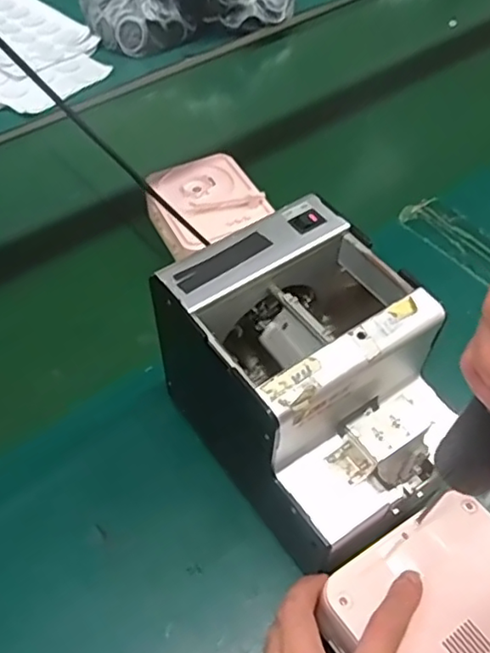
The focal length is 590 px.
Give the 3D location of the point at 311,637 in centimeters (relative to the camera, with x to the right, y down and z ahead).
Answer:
(3.5, 16.4, 29.4)

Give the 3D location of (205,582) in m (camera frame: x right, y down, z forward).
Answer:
(-0.027, 0.175, 0.385)

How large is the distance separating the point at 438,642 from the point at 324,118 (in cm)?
117.7

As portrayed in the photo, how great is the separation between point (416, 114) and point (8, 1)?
0.752 metres

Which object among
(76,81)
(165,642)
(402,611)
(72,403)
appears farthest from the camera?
(76,81)

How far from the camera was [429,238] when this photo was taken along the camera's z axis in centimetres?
59.1

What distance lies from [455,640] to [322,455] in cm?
12.5

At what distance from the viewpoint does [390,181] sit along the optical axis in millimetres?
1341

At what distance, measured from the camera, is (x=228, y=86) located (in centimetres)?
91.8

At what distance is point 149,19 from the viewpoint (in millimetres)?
828

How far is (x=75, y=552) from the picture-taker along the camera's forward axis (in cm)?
39.5

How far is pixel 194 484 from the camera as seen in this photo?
0.431 meters

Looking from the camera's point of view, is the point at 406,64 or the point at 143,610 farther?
the point at 406,64

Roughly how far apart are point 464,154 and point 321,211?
93.6 centimetres

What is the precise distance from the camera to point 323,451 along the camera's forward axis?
1.163 ft

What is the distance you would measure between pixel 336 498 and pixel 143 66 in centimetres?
69.2

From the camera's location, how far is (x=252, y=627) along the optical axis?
366 mm

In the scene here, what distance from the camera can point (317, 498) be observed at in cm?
33.9

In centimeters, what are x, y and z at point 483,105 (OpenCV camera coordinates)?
(43.0, -39.0, 113.3)

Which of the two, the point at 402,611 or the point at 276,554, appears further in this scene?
the point at 276,554

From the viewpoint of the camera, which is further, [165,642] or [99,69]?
[99,69]

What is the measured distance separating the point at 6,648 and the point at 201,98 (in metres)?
0.806

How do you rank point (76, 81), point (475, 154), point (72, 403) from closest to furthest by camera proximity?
1. point (72, 403)
2. point (76, 81)
3. point (475, 154)
